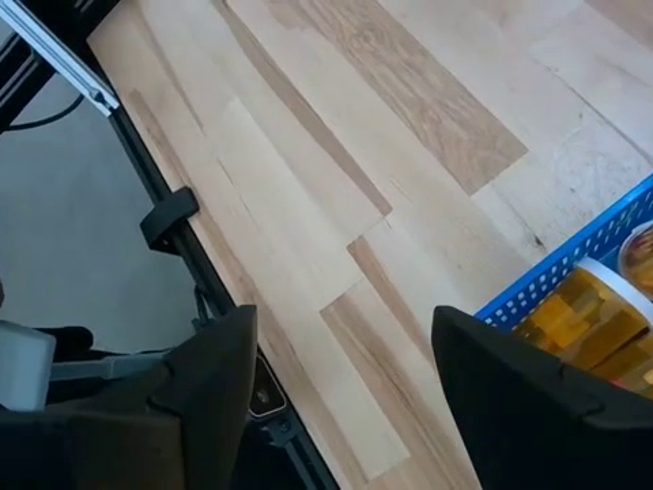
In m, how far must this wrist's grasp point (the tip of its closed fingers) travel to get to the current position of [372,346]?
0.20

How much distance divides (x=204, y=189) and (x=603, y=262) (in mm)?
298

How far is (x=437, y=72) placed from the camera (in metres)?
0.33

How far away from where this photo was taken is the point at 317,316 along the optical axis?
1.065ft

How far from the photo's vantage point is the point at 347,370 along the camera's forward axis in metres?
0.31

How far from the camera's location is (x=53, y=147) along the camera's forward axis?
185.4 centimetres

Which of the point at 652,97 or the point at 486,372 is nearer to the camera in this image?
the point at 486,372

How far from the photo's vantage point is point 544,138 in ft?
0.95

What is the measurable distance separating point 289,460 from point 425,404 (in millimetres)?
107

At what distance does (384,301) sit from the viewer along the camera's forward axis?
309 mm

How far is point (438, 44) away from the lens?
0.33 meters

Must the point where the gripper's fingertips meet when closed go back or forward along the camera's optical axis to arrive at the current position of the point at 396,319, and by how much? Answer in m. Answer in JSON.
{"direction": "forward", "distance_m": 0.194}

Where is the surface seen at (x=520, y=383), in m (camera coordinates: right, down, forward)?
(0.031, 0.022, 0.071)

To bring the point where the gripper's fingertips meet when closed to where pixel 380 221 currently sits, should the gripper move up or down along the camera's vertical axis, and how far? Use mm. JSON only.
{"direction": "up", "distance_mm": 37}

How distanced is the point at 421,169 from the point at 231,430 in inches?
10.40

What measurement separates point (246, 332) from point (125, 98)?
0.43 metres

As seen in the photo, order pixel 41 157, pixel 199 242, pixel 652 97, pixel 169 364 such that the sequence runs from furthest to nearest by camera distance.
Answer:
pixel 41 157 > pixel 199 242 > pixel 652 97 > pixel 169 364

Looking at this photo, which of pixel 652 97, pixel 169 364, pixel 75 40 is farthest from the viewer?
pixel 75 40

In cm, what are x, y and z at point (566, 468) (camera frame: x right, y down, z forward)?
(3.3, 3.1, 6.1)

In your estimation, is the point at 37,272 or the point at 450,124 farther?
the point at 37,272

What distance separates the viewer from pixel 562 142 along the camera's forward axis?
0.941ft

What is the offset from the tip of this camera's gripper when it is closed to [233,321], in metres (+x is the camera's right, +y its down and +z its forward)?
(-0.025, -0.003, -0.017)

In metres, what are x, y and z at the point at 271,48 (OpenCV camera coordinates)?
(-0.049, -0.172, 0.385)

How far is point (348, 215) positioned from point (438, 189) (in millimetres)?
66

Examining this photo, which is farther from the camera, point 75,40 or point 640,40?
point 75,40

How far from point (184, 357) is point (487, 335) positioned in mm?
57

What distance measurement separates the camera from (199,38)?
0.42 metres
